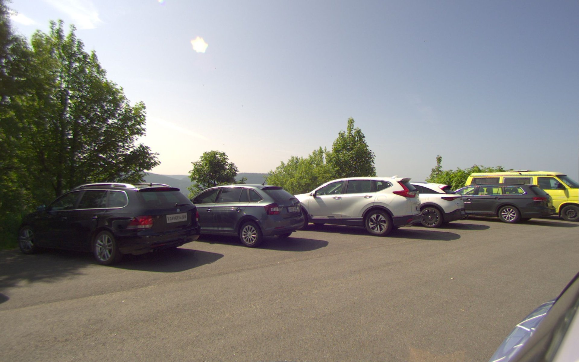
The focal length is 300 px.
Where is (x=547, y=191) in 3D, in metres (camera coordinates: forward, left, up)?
(10.80, -9.43, -0.47)

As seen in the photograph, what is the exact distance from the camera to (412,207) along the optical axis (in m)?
8.14

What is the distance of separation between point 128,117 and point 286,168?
8290 mm

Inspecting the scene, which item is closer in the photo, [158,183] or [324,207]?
[158,183]

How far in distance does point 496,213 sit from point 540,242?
15.0 feet

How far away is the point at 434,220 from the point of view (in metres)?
9.90

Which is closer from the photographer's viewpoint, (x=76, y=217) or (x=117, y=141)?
(x=76, y=217)

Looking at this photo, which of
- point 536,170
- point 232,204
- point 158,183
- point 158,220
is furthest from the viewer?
point 536,170

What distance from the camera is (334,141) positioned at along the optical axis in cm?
1754

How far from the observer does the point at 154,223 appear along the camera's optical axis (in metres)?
5.42

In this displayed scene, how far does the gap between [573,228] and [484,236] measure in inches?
156

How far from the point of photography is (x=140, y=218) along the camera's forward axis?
535 centimetres

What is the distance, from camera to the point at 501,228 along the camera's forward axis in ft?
30.6

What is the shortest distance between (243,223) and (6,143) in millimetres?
8762

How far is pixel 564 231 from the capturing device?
9027 mm

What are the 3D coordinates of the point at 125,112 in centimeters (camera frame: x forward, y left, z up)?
(1529, 815, 318)

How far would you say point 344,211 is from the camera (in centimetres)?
895

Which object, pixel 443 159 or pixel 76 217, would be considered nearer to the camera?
pixel 76 217

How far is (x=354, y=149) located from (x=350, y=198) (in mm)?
7799

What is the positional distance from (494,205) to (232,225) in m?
10.2

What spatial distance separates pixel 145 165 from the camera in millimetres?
14483

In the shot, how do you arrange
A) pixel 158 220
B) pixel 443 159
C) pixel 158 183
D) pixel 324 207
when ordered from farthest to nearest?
1. pixel 443 159
2. pixel 324 207
3. pixel 158 183
4. pixel 158 220

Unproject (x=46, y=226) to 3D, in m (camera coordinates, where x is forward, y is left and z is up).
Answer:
(6.33, 5.06, -1.00)
